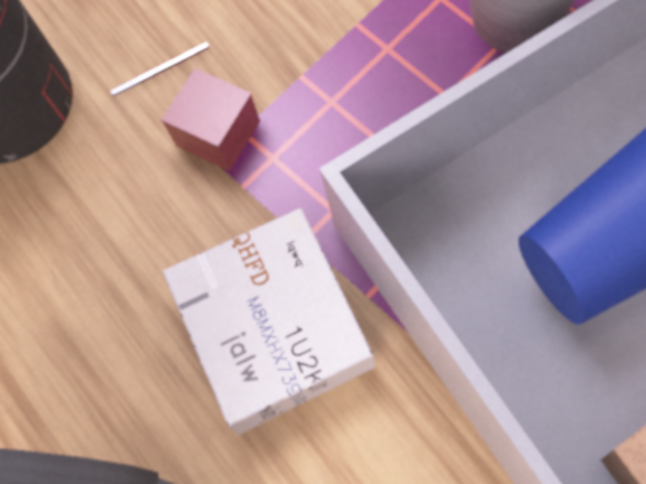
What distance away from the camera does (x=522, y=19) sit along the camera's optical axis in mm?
505

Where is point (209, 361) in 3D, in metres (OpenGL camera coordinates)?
(-0.051, -0.055, -0.483)

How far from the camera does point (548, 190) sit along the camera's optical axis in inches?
20.46

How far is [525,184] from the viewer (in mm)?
522

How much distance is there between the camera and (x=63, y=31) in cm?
58.1

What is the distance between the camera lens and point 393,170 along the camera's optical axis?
0.492 metres

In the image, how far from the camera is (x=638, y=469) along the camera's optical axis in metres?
0.433

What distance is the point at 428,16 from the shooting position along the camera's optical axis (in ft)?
1.847

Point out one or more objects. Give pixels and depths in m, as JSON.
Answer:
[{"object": "box", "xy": [268, 321], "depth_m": 0.486}]

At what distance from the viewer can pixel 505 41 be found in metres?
0.536

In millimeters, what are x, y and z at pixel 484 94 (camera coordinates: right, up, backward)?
(77, 71, -477)
